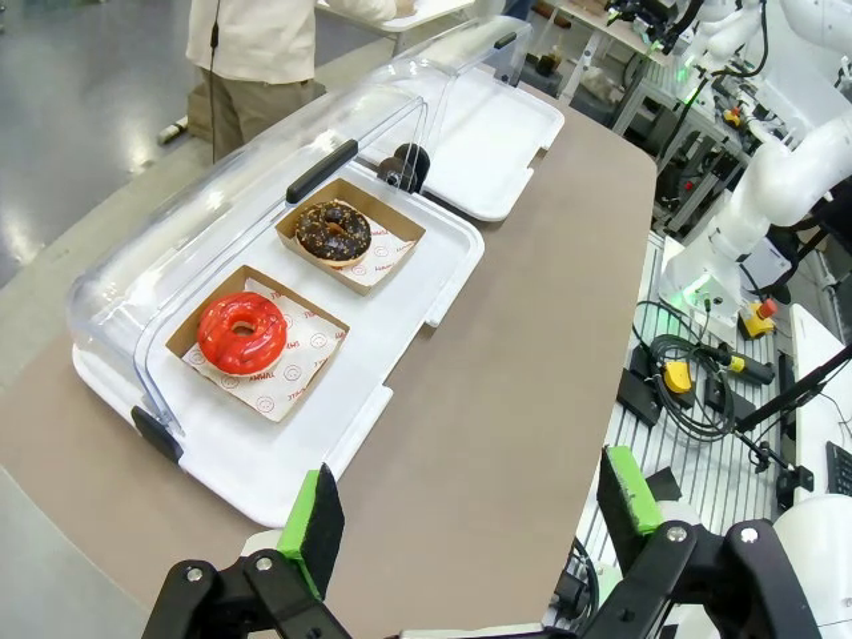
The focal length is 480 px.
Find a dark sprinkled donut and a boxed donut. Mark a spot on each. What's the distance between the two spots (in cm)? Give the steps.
Dark sprinkled donut: pixel (333, 232), depth ≈ 55.7 cm
Boxed donut: pixel (394, 236), depth ≈ 61.2 cm
Offset across the image ≈ 6.9 cm
Depth offset = 61.2 − 55.7 = 5.5 cm
Distance = √(offset across the image² + depth offset²) = √(6.9² + 5.5²) = 8.8 cm
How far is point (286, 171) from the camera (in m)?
0.38
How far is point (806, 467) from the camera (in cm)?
71.8
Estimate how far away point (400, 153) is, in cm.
61.4
